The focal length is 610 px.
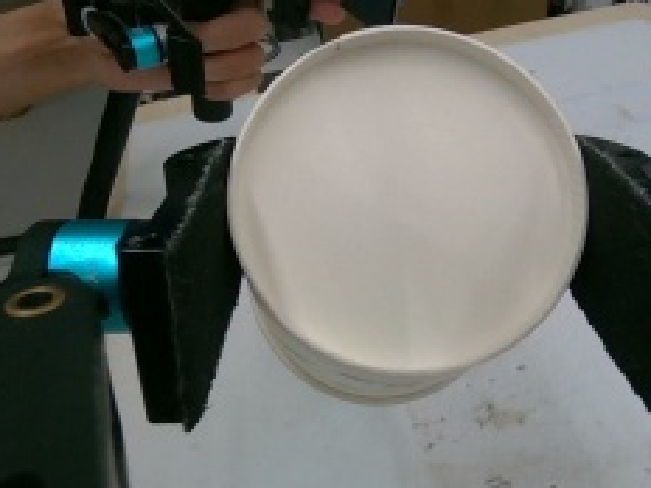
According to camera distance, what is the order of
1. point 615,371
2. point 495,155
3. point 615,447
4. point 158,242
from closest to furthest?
point 158,242
point 495,155
point 615,447
point 615,371

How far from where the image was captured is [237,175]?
0.093m

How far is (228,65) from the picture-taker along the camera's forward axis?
0.317 metres

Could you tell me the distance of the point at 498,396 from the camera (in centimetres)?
27.1

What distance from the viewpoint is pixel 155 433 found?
0.285 m

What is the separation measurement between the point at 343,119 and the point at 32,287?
2.01 inches

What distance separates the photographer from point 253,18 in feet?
1.013

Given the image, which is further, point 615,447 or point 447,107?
point 615,447

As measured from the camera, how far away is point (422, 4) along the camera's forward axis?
1849 millimetres

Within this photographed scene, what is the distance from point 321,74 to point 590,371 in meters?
0.229

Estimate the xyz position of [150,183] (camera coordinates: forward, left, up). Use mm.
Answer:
(460, 130, 45)

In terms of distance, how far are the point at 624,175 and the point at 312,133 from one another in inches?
1.88

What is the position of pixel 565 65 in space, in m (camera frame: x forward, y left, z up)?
(0.527, -0.214, 0.159)

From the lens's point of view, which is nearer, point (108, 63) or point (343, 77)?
point (343, 77)

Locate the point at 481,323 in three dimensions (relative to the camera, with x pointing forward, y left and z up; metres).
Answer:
(0.092, -0.024, -0.012)

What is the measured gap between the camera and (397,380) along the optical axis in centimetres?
9.6

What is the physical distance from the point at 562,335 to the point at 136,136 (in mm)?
389

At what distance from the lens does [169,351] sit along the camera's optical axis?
7.9 cm

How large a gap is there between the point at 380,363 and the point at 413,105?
0.135 ft

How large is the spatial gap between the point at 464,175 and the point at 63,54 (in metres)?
0.325

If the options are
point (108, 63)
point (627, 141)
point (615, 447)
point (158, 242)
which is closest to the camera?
point (158, 242)

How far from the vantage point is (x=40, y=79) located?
36.2cm
